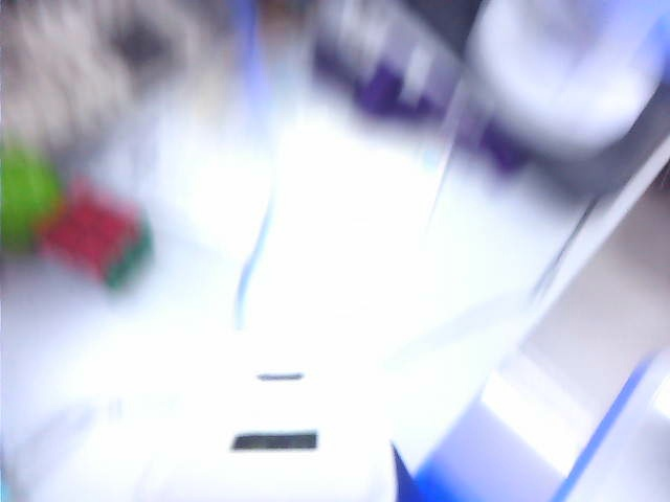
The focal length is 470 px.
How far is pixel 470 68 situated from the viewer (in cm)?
49.0

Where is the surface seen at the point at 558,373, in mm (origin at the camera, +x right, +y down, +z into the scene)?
(570, 324, 1269)

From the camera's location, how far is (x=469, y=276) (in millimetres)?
458

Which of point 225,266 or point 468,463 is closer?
point 225,266

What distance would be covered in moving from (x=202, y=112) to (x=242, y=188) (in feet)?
0.310

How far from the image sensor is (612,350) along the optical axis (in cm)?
133.1

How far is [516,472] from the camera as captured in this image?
1.130 metres

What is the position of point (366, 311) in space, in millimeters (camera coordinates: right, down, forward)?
(20, 52, 422)

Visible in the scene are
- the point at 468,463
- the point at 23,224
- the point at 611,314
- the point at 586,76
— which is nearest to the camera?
the point at 23,224

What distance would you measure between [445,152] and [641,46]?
0.212m

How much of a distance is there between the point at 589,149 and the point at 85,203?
18.74 inches

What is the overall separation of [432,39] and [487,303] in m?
0.280

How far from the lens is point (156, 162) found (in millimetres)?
438

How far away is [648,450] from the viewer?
0.404m

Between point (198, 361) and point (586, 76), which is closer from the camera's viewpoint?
point (198, 361)

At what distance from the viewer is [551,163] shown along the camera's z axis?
1.624 feet

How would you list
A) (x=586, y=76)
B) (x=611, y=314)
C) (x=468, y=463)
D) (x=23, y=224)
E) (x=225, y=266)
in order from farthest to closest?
(x=611, y=314) → (x=468, y=463) → (x=586, y=76) → (x=225, y=266) → (x=23, y=224)

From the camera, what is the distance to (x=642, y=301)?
142.0 centimetres

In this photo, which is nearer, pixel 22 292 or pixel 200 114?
pixel 22 292

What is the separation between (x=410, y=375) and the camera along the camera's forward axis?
0.406 m

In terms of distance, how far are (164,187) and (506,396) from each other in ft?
3.472

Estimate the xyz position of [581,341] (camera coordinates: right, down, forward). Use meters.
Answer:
(0.659, 0.248, 1.327)

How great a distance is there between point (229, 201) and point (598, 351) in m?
1.241
